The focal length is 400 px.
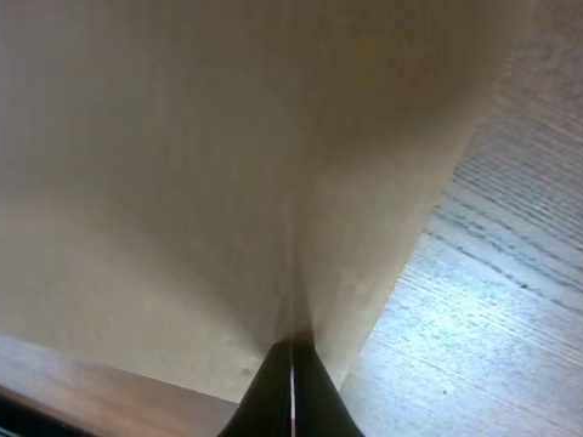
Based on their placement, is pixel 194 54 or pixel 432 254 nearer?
pixel 194 54

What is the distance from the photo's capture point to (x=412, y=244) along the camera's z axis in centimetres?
19.0

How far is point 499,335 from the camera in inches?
8.08

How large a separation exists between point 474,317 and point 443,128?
104 millimetres

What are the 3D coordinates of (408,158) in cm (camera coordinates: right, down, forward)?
(5.0, -2.6, 16.7)

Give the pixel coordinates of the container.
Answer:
[153, 182]

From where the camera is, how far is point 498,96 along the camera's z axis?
0.497 ft

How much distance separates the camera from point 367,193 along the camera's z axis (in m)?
0.18

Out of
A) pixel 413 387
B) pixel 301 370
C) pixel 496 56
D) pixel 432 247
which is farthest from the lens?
pixel 413 387

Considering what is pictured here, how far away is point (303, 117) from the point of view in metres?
0.16

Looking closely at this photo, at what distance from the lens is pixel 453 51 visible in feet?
0.47

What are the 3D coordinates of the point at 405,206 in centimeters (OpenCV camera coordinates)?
(5.2, -0.5, 17.9)

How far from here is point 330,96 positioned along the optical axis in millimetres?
157

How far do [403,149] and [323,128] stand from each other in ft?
0.12

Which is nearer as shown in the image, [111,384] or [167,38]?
[167,38]

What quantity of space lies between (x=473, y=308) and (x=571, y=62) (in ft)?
0.39

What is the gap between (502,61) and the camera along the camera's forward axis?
0.477ft

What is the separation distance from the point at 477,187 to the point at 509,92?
0.133ft
